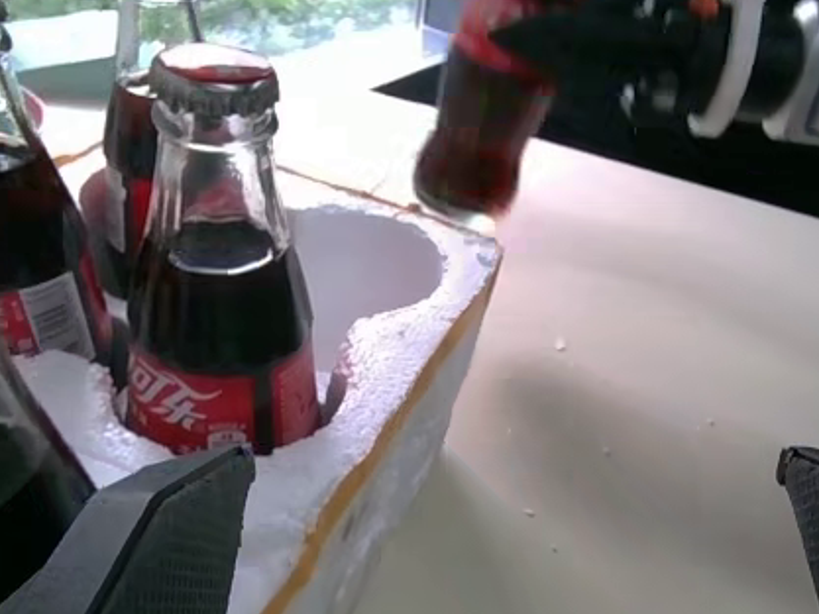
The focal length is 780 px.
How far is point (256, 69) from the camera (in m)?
0.168
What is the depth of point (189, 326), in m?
0.185
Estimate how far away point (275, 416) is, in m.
0.202
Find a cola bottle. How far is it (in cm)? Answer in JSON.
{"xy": [222, 375], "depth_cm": 19.0}
